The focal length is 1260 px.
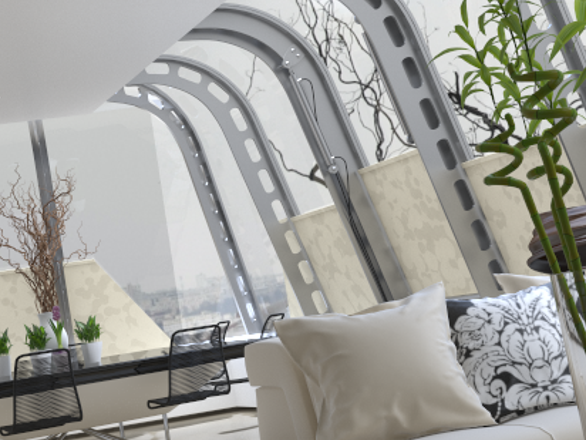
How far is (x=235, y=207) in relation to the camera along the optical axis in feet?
41.1

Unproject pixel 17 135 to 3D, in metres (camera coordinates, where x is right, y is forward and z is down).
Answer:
(-2.63, 12.32, -0.80)

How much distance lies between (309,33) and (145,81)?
1.99m

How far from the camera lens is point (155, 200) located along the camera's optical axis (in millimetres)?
12761

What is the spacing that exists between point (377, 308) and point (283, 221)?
7.16 meters

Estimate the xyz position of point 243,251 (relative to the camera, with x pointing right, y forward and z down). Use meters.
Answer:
(-0.49, 12.81, 0.32)

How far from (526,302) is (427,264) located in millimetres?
5138

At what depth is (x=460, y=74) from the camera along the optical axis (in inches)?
322

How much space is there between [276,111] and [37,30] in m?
3.13

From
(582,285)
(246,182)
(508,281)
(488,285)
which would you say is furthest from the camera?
(246,182)

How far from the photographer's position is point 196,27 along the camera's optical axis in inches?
373

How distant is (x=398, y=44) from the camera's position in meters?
8.51

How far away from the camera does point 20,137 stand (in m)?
12.3

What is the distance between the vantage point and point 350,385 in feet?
13.1

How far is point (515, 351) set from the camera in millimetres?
4150

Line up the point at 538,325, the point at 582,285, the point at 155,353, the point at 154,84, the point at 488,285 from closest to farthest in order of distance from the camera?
1. the point at 582,285
2. the point at 538,325
3. the point at 488,285
4. the point at 155,353
5. the point at 154,84

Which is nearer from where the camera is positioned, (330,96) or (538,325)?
(538,325)

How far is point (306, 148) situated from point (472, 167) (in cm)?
251

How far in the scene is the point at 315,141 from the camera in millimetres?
9800

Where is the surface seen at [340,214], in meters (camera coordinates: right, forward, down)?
(0.37, 9.81, -0.04)

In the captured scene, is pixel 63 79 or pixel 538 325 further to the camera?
pixel 63 79

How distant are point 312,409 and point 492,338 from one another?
0.67 metres

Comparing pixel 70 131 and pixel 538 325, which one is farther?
pixel 70 131
